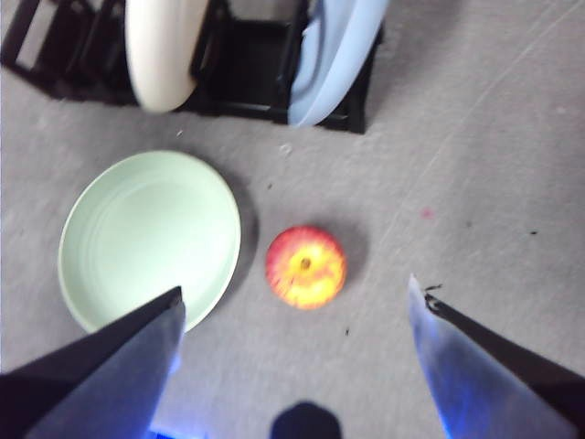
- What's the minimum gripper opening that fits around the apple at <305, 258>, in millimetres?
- About 66 mm across.
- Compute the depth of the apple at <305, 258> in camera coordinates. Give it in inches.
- 13 in or so.
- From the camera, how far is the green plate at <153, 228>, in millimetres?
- Looks like 447 mm.
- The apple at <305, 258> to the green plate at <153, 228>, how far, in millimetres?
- Approximately 197 mm.
